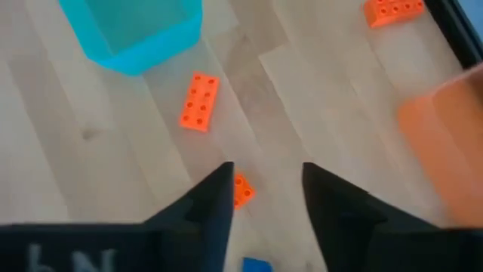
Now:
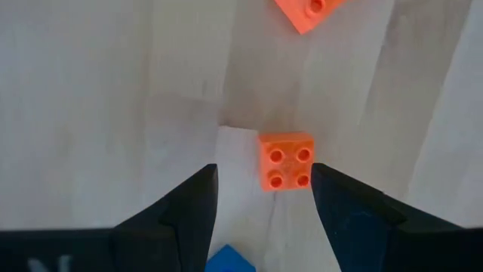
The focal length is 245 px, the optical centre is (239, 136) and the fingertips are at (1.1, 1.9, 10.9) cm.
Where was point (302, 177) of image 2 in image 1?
[246, 191]
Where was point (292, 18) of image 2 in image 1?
[197, 128]
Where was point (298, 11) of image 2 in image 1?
[196, 124]
